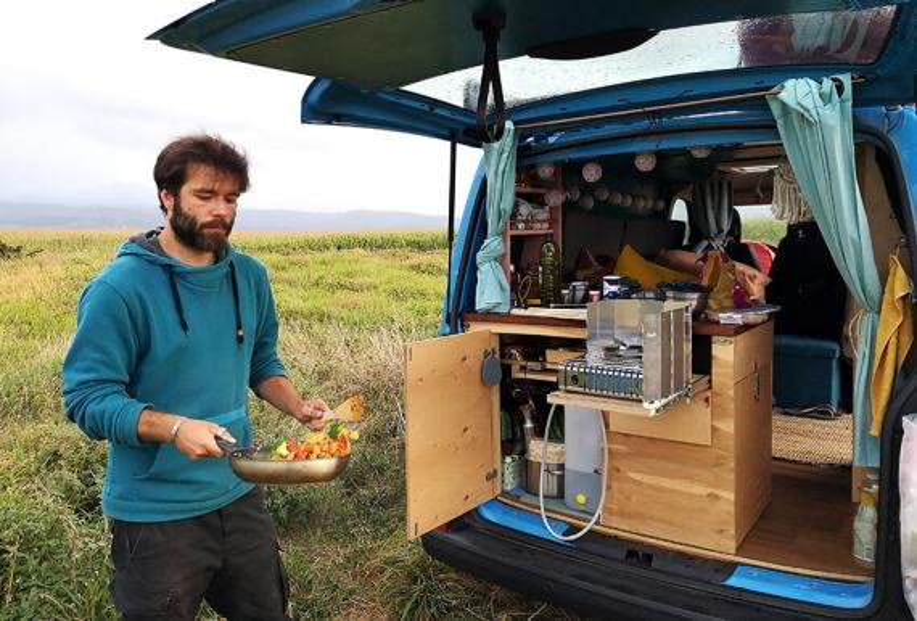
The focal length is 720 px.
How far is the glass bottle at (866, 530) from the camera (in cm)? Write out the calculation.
Edges: (867, 485), (863, 564)
Actual span ≈ 27.9 cm
Span in pixels = √((867 - 863)² + (564 - 485)²) = 79 px
Depth = focal length · actual span / span in pixels = 720 · 27.9 / 79 = 254.3 cm
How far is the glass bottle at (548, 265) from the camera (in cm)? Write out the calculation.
Edges: (549, 233), (549, 305)
Actual span ≈ 37.5 cm
Span in pixels = 305 - 233 = 72 px
Depth = focal length · actual span / span in pixels = 720 · 37.5 / 72 = 375.0 cm
